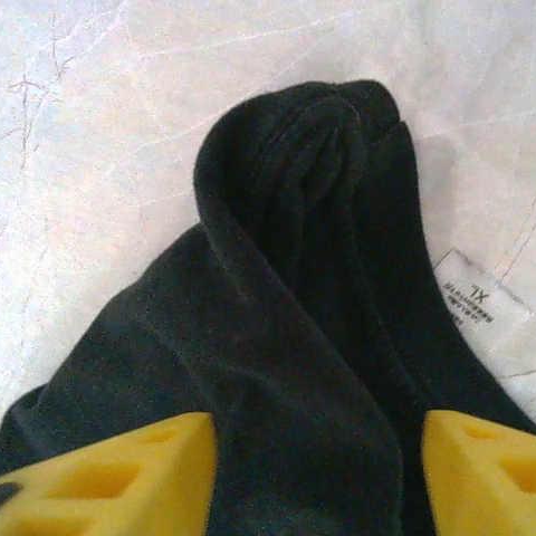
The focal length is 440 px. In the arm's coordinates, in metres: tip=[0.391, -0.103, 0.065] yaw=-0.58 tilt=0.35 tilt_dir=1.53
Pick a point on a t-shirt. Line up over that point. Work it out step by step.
T-shirt: at (283, 279)
Where the gripper would land: (334, 384)
Error right in the image ≈ -0.015 m
Error up in the image ≈ 0.027 m
Image right, in the arm's axes = (cos(yaw), sin(yaw)) = (cos(-0.58), sin(-0.58)) = (0.836, -0.548)
Image up, in the arm's axes = (-sin(yaw), cos(yaw)) = (0.548, 0.836)
Move = error right * image right + error up * image up = -0.015 * (0.836, -0.548) + 0.027 * (0.548, 0.836) = (0.002, 0.031) m
New position = tip + move = (0.391, -0.103) + (0.002, 0.031) = (0.393, -0.072) m
Length of the move = sqrt(0.002^2 + 0.031^2) = 0.031 m
Lined up before moving (within 0.02 m)? 0.031 >= 0.02, so no
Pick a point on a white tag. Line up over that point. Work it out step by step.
White tag: at (481, 299)
Where the gripper would land: (334, 384)
Error right in the image ≈ 0.041 m
Error up in the image ≈ 0.019 m
Image right, in the arm's axes = (cos(yaw), sin(yaw)) = (cos(-0.58), sin(-0.58)) = (0.836, -0.548)
Image up, in the arm's axes = (-sin(yaw), cos(yaw)) = (0.548, 0.836)
Move = error right * image right + error up * image up = 0.041 * (0.836, -0.548) + 0.019 * (0.548, 0.836) = (0.045, -0.007) m
New position = tip + move = (0.391, -0.103) + (0.045, -0.007) = (0.436, -0.110) m
Length of the move = sqrt(0.045^2 + (-0.007)^2) = 0.046 m
Lined up before moving (within 0.02 m)? 0.046 >= 0.02, so no
